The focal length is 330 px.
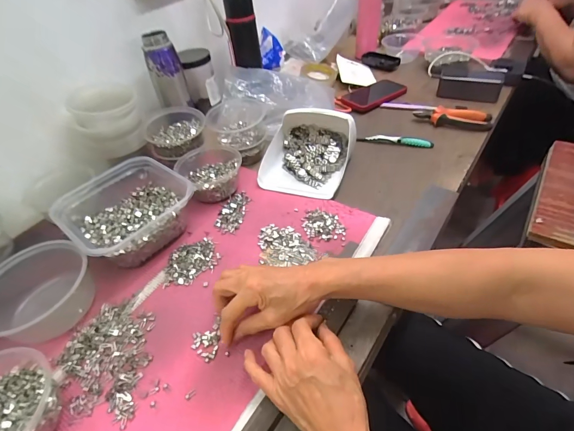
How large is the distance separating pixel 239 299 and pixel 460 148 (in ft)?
1.727

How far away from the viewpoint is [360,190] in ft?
1.851

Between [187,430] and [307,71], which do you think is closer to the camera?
[187,430]

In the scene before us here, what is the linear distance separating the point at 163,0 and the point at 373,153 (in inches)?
20.85

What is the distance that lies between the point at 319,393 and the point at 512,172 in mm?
1131

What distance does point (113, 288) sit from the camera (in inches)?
18.36

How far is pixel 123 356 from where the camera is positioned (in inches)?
15.54

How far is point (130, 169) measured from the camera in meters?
0.559

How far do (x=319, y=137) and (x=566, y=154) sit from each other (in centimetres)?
48.6

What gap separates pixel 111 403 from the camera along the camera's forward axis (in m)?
0.359

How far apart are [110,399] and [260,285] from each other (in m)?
0.208

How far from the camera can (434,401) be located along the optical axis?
0.500 meters

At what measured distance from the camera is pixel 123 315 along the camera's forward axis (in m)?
0.434

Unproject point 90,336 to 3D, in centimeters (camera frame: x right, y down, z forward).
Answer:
(-24.7, 15.1, 41.4)

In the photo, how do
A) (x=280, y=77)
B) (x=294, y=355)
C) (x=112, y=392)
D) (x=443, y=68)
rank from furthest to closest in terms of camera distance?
(x=443, y=68), (x=280, y=77), (x=112, y=392), (x=294, y=355)

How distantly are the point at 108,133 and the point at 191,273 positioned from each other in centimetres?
31.4

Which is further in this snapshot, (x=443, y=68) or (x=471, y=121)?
(x=443, y=68)

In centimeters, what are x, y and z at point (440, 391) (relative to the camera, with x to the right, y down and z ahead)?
(23.4, 26.9, 50.4)

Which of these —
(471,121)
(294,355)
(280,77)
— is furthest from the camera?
(280,77)

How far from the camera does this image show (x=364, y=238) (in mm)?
485

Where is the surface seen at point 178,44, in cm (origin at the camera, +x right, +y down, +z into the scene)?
(-23.8, -37.5, 72.5)

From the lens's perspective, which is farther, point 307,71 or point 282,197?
point 307,71

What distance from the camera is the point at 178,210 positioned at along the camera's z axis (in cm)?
49.0
